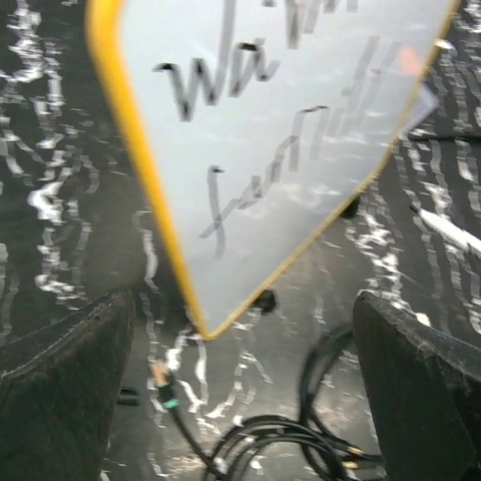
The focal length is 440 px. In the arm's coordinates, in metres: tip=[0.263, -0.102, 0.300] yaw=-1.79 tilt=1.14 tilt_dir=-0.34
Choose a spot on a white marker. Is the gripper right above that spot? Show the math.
White marker: at (467, 243)
Where the gripper would land: (167, 334)
Offset right in the picture ≈ 0.157 m
Offset up in the picture ≈ 0.047 m
Picture right, in the arm's axes = (cos(yaw), sin(yaw)) = (cos(-1.79), sin(-1.79)) = (-0.217, -0.976)
Picture up, in the arm's axes = (-sin(yaw), cos(yaw)) = (0.976, -0.217)
Move = offset right * picture right + offset up * picture up = 0.157 * (-0.217, -0.976) + 0.047 * (0.976, -0.217) = (0.012, -0.163) m
Goal = tip + move = (0.263, -0.102) + (0.012, -0.163) = (0.275, -0.265) m
Length of the move = sqrt(0.012^2 + (-0.163)^2) = 0.163 m
Lined up (within 0.02 m)? 0.163 >= 0.02, so no
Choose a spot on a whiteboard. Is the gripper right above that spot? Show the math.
Whiteboard: at (261, 89)
Where the gripper would land: (167, 334)
Offset right in the picture ≈ 0.011 m
Offset up in the picture ≈ 0.093 m
Picture right, in the arm's axes = (cos(yaw), sin(yaw)) = (cos(-1.79), sin(-1.79)) = (-0.217, -0.976)
Picture up, in the arm's axes = (-sin(yaw), cos(yaw)) = (0.976, -0.217)
Move = offset right * picture right + offset up * picture up = 0.011 * (-0.217, -0.976) + 0.093 * (0.976, -0.217) = (0.088, -0.031) m
Goal = tip + move = (0.263, -0.102) + (0.088, -0.031) = (0.351, -0.133) m
Length of the move = sqrt(0.088^2 + (-0.031)^2) = 0.093 m
Lined up (within 0.02 m)? 0.093 >= 0.02, so no
